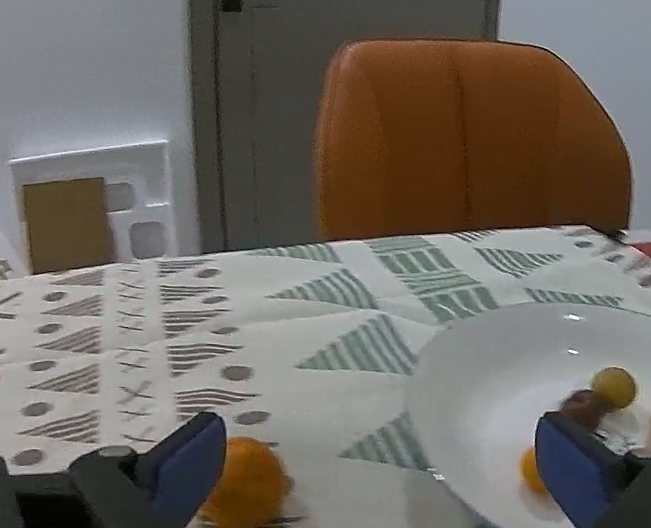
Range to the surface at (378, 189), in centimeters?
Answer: about 70.1 cm
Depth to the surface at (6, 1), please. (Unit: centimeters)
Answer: about 134.2 cm
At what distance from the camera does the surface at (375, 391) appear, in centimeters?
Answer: about 33.5 cm
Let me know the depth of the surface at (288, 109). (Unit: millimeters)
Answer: about 1635 mm
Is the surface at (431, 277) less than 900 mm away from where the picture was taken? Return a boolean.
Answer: true
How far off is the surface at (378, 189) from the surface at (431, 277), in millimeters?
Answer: about 259 mm
